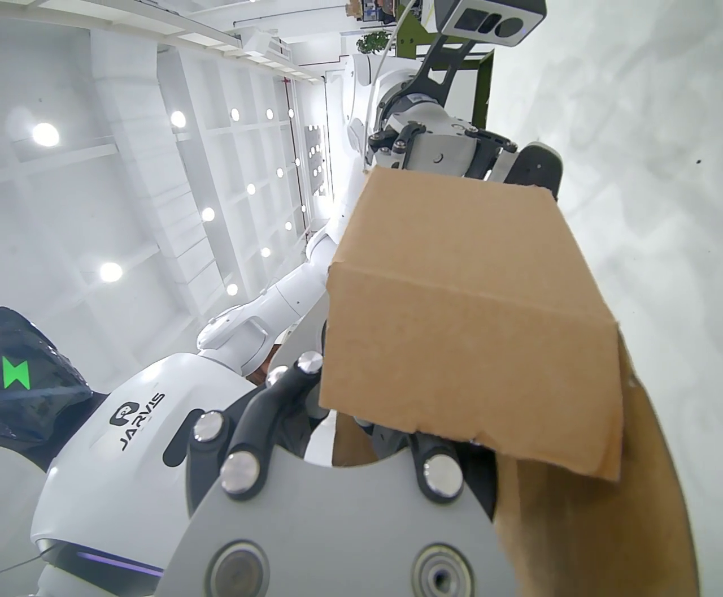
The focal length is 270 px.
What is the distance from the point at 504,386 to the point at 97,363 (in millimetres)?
4809

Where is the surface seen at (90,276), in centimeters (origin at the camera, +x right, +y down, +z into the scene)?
(-344.0, -8.1, 331.7)

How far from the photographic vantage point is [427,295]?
6.5 centimetres

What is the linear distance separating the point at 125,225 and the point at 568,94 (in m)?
4.980

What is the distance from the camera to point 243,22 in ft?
13.391

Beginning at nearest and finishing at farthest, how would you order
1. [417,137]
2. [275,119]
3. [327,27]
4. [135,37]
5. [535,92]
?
1. [417,137]
2. [535,92]
3. [135,37]
4. [327,27]
5. [275,119]

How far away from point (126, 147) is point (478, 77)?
4497 mm

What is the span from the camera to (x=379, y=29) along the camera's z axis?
395.8 cm

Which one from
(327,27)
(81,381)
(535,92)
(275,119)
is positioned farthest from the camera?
(275,119)

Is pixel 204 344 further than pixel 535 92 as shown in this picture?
Yes

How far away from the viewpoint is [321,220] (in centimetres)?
733.7

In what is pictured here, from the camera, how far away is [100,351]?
335.3 cm

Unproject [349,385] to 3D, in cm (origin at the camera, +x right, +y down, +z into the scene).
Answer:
(-0.1, 2.6, 6.8)

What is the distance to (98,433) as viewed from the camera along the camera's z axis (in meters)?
0.286

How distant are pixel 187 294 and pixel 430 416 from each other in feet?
16.546

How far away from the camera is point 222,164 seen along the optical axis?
4.827 m

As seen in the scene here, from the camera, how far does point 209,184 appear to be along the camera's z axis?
451.8cm

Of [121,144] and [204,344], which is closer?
[204,344]

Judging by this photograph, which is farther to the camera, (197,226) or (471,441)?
(197,226)

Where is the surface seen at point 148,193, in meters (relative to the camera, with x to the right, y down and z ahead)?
(-2.914, -1.276, 3.705)

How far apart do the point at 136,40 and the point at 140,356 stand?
4394 mm

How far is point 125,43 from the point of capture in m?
3.118

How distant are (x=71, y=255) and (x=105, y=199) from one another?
0.873m
